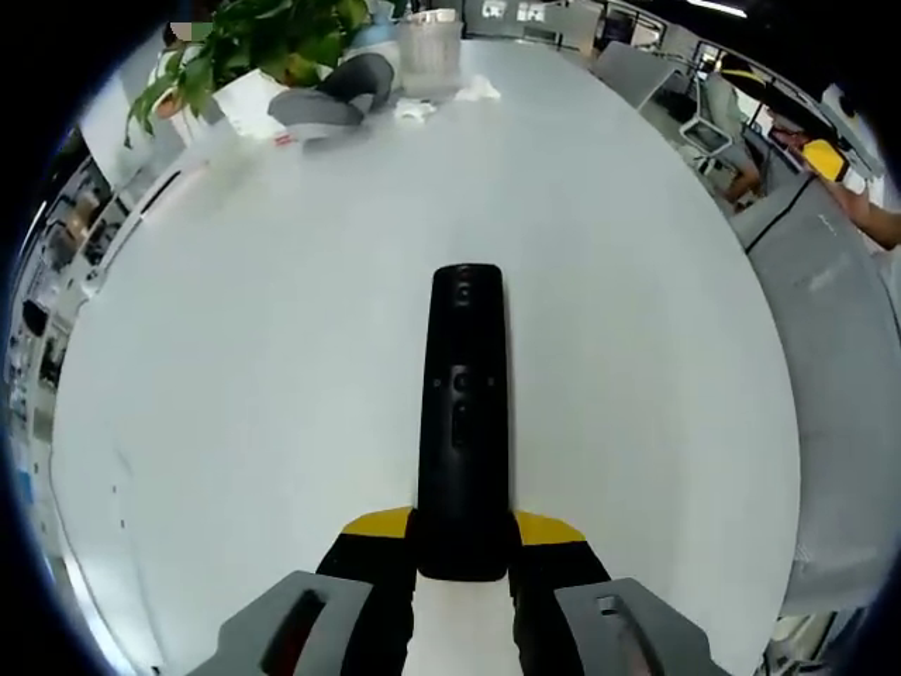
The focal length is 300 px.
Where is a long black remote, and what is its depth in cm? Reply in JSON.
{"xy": [461, 521], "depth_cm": 9.7}
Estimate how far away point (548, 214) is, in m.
0.187
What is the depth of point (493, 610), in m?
0.104
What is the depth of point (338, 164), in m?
0.215
